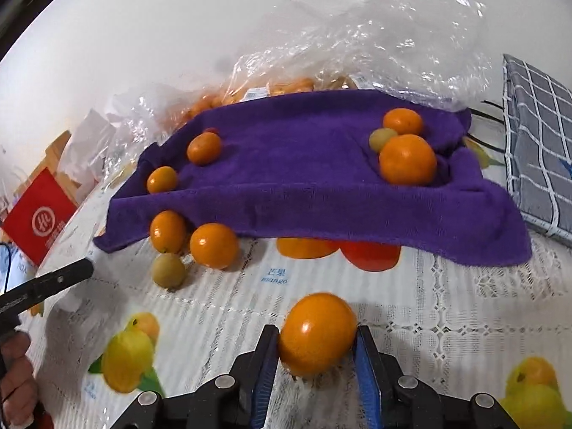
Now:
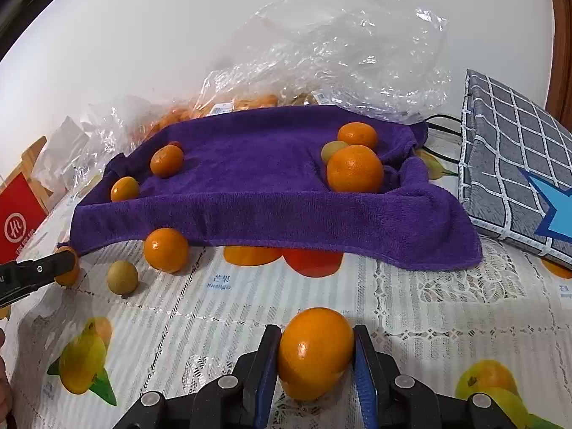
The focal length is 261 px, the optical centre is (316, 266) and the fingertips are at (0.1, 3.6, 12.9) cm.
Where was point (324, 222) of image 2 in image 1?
[380, 215]
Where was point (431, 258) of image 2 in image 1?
[485, 254]
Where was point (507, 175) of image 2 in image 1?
[551, 168]
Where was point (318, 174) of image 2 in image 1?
[368, 163]
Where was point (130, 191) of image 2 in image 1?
[168, 181]
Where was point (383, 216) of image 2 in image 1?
[440, 210]
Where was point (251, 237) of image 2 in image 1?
[305, 229]
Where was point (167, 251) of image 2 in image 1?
[215, 247]
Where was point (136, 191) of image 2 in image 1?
[174, 180]
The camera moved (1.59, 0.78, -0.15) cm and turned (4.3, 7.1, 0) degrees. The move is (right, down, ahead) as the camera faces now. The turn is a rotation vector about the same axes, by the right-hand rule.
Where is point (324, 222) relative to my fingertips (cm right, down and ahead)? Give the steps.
In image 1: (380, 215)
Lens distortion: too large to triangulate
Depth by eye ≈ 15.5 cm
Right of the camera = (x − centre x) × depth / focal length = (324 − 316) × 15.5 / 261 = 0.5 cm
Down from the camera = (y − centre y) × depth / focal length = (222 − 266) × 15.5 / 261 = -2.6 cm
Offset = (right, down, depth) − fingertips = (0.5, -2.6, 15.5) − (0.1, 3.6, 12.9) = (0.4, -6.2, 2.6) cm
Between the fingers? no
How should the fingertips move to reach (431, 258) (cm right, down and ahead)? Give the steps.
In image 1: (485, 254)
Lens distortion: too large to triangulate
Depth by eye ≈ 14.8 cm
Right of the camera ≈ 7.0 cm
Down from the camera ≈ -0.5 cm
Offset = (right, down, depth) − fingertips = (7.0, -0.5, 14.8) − (0.1, 3.6, 12.9) = (6.9, -4.1, 1.9) cm
Between the fingers? no
